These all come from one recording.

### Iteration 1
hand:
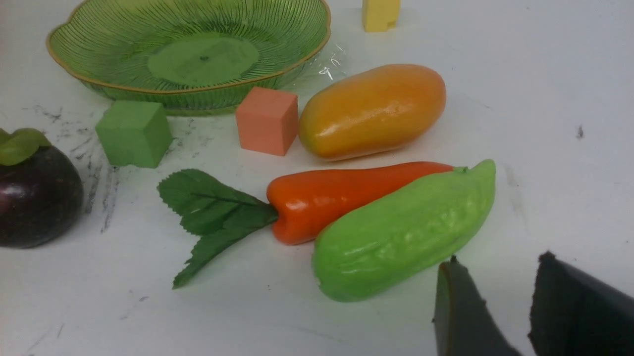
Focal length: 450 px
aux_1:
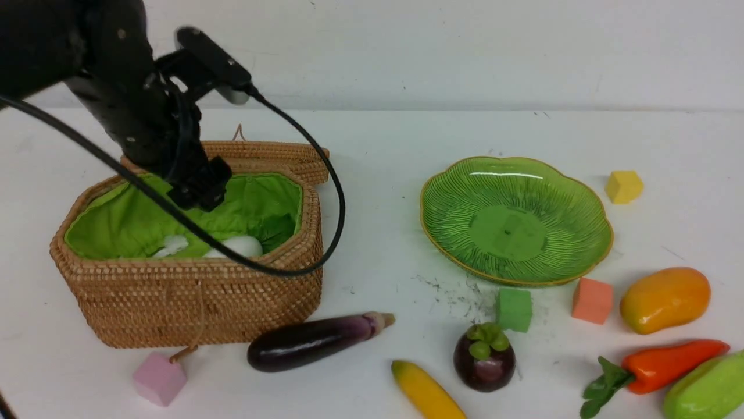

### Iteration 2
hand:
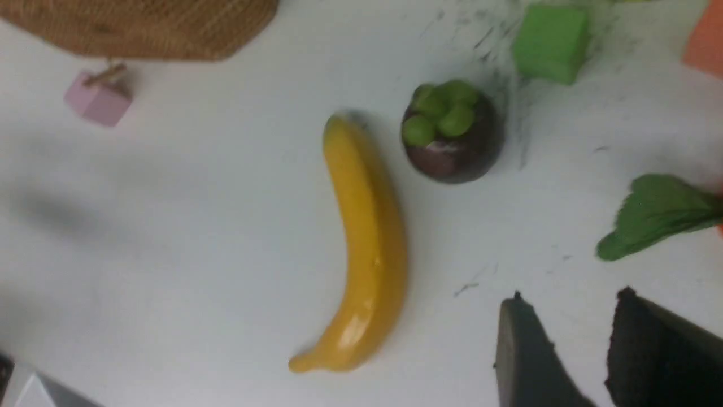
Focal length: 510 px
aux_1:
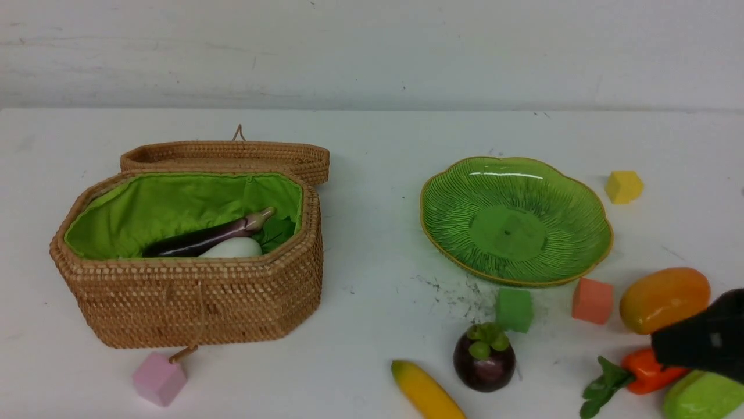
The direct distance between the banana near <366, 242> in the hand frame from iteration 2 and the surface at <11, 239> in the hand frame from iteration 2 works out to 0.41 m.
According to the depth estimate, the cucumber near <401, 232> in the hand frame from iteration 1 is 0.23 m from the camera.
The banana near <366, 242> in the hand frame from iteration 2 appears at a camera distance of 0.33 m.
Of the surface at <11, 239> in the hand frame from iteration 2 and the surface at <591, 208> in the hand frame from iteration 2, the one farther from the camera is the surface at <11, 239> in the hand frame from iteration 2.
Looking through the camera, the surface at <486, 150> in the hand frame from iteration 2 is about 0.30 m away.
